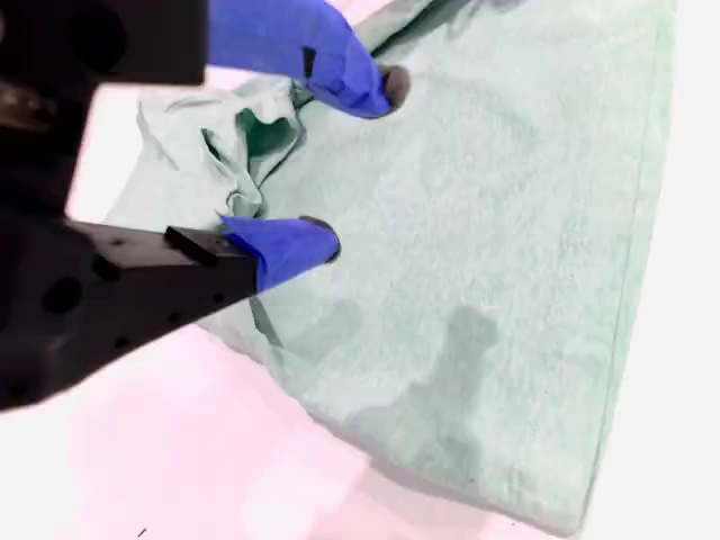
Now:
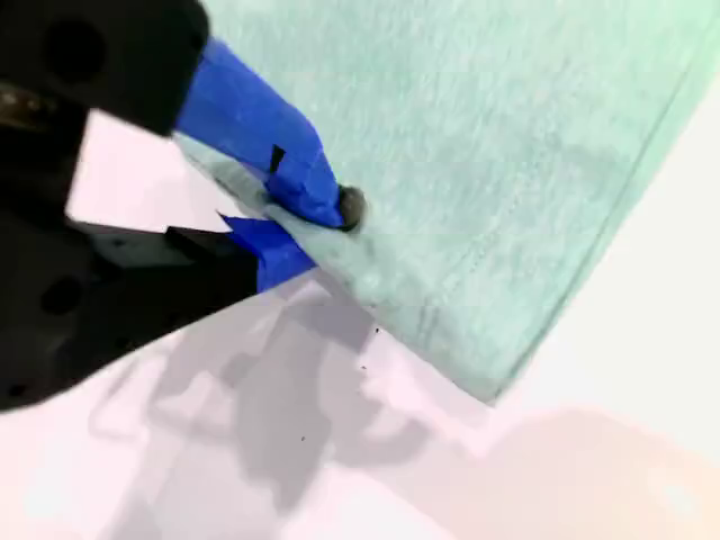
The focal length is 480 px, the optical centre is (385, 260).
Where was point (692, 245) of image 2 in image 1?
out of view
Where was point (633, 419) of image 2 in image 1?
out of view
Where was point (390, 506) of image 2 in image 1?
out of view
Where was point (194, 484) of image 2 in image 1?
out of view
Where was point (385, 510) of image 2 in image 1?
out of view
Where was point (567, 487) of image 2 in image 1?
out of view
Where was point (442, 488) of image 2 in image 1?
out of view
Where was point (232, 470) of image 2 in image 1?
out of view
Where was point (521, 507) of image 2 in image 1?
out of view
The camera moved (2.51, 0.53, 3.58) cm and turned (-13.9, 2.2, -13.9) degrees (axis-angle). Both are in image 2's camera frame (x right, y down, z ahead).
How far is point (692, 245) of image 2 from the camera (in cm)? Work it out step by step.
Match in image 1: out of view, so can't triangulate
Estimated depth: about 10.3 cm
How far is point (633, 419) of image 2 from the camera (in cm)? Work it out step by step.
Match in image 1: out of view, so can't triangulate
Estimated depth: about 9.7 cm
